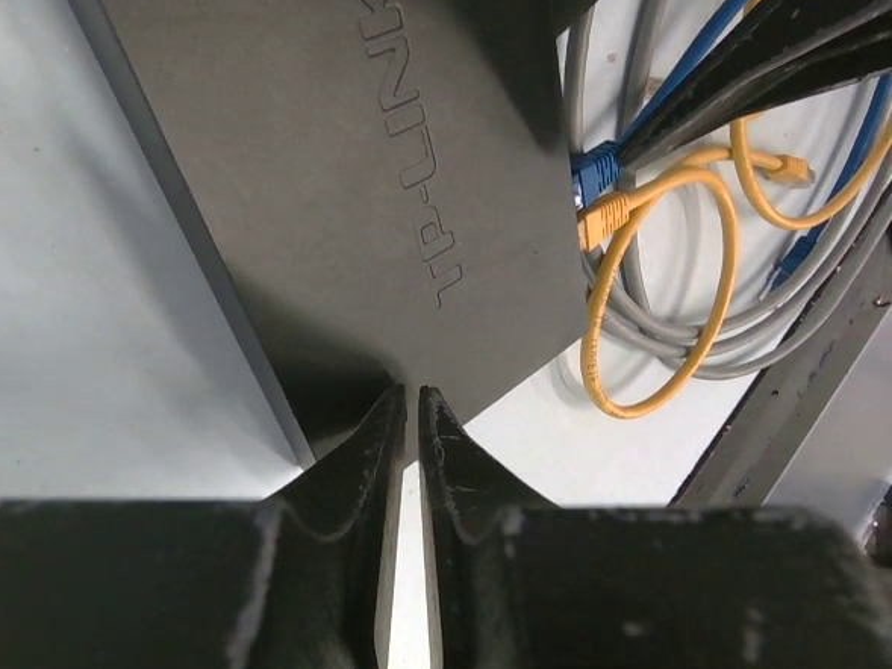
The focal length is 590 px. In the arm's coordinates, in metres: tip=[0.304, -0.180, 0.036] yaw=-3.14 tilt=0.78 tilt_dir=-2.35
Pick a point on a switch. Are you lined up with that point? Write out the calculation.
Switch: pixel (379, 162)
Going straight down, the gripper lands at: (392, 393)
Gap right in the picture ≈ -0.003 m
Gap up in the picture ≈ 0.058 m
Picture right, in the arm's axes = (cos(yaw), sin(yaw)) = (cos(-3.14), sin(-3.14)) = (-1.000, -0.002)
Picture up, in the arm's axes = (-sin(yaw), cos(yaw)) = (0.002, -1.000)
Move = gap right × picture right + gap up × picture up = -0.003 × (-1.000, -0.002) + 0.058 × (0.002, -1.000) = (0.003, -0.058) m
New position = tip + move = (0.304, -0.180) + (0.003, -0.058) = (0.307, -0.238) m
Length of the move = √(0.003² + (-0.058)²) = 0.058 m
Lined up (within 0.02 m)? 0.058 ≥ 0.02, so no
